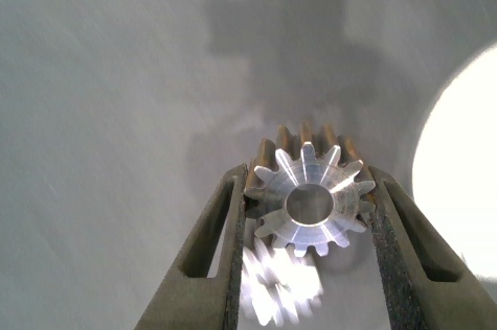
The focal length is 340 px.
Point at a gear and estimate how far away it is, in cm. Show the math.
Location: (311, 201)
Edge pixels: (313, 148), (315, 248)
Apparent span = sqrt((315 - 313)^2 + (248 - 148)^2) = 100 px
Physical span ≈ 3.4 cm
Distance = focal length * physical span / apparent span = 340 * 3.4 / 100 = 11.6 cm
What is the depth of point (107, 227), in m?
0.203
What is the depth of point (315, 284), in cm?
20.0
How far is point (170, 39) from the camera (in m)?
0.156
